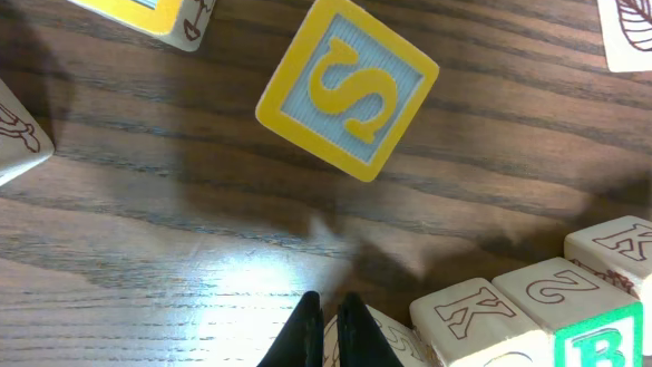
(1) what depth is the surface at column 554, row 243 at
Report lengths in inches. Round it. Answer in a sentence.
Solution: Along the camera's viewing axis, the surface at column 554, row 243 is 5 in out.
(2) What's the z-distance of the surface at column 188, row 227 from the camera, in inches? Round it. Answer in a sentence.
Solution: The z-distance from the camera to the surface at column 188, row 227 is 4 in.
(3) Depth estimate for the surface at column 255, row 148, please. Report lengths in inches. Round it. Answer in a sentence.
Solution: The distance between the lens and the surface at column 255, row 148 is 4 in.
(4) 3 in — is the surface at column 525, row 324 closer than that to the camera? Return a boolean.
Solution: False
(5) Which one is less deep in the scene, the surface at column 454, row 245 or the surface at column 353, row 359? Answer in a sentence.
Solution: Looking at the surface at column 454, row 245 and the surface at column 353, row 359, what sits nearer the lens is the surface at column 353, row 359.
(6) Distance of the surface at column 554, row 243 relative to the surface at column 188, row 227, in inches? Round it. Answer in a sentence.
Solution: Measured in 3D, the distance from the surface at column 188, row 227 to the surface at column 554, row 243 is 5 in.
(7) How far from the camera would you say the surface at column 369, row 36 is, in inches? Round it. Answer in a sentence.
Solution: Looking through the camera, the surface at column 369, row 36 is about 3 in away.
